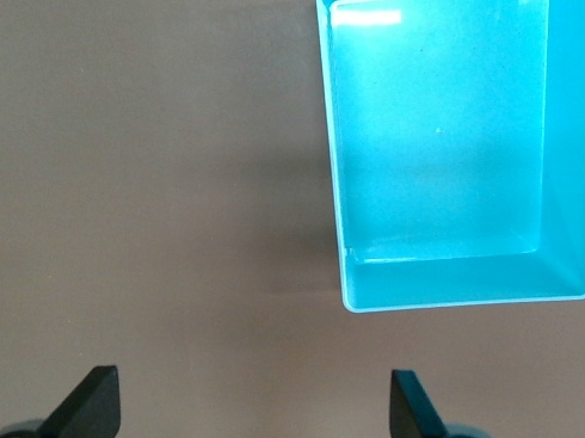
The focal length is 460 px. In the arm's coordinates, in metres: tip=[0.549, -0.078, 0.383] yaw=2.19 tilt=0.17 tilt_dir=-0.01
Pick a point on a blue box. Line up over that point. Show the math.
Blue box: pixel (468, 56)
Where the gripper would land: (309, 181)
Error right in the image ≈ 0.167 m
Error up in the image ≈ 0.135 m
Image right, in the arm's axes = (cos(yaw), sin(yaw)) = (cos(2.19), sin(2.19)) = (-0.580, 0.814)
Image up, in the arm's axes = (-sin(yaw), cos(yaw)) = (-0.814, -0.580)
Move = error right × image right + error up × image up = 0.167 × (-0.580, 0.814) + 0.135 × (-0.814, -0.580) = (-0.207, 0.058) m
Goal = tip + move = (0.549, -0.078) + (-0.207, 0.058) = (0.342, -0.020) m
Distance to move = √((-0.207)² + 0.058²) = 0.215 m
Lined up before the move (within 0.02 m)? 0.215 ≥ 0.02, so no
